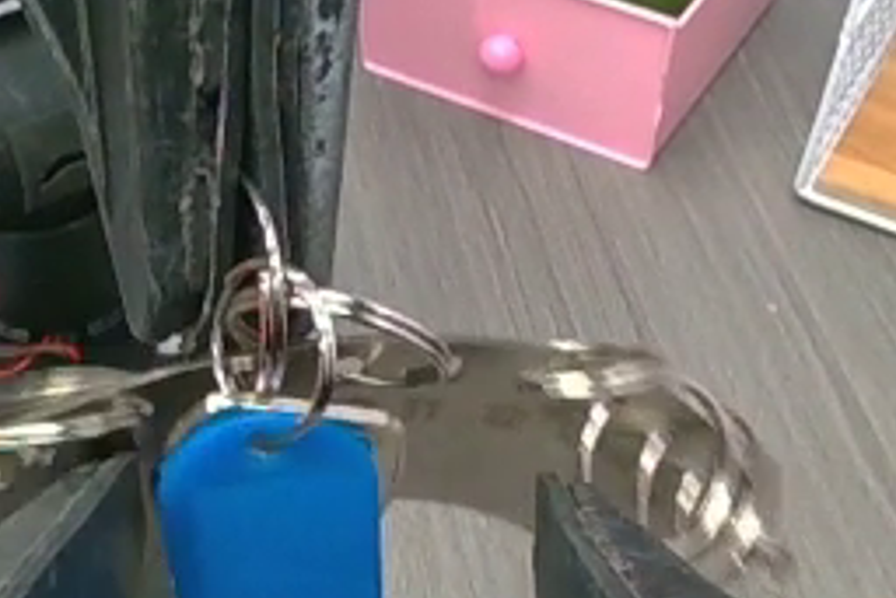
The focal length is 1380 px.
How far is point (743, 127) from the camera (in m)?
0.618
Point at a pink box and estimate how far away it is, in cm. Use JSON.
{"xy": [477, 19], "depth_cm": 59.7}
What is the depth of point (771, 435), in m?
0.495
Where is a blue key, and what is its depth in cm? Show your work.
Location: (267, 508)
Edges: (169, 566), (379, 566)
Apparent span = 379 - 169 = 210 px
True span ≈ 2.1 cm
Distance from the camera = focal length · true span / apparent span = 1380 · 2.1 / 210 = 13.8 cm
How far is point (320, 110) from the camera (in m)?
0.130
